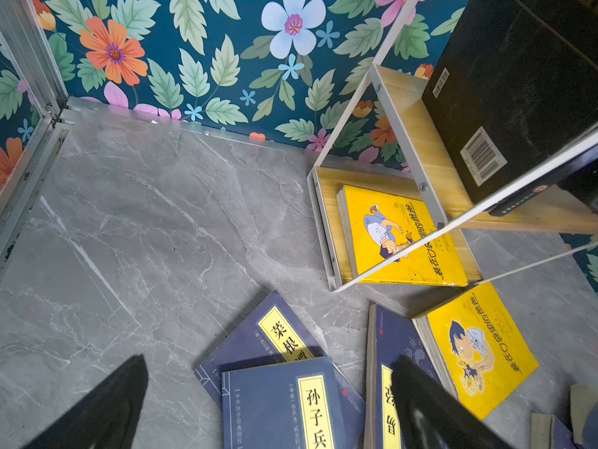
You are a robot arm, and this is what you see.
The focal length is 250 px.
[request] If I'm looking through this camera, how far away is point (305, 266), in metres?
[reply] 0.390
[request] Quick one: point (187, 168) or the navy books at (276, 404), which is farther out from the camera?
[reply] point (187, 168)
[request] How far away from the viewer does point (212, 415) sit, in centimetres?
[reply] 26.1
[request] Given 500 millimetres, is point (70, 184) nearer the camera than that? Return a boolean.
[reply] True
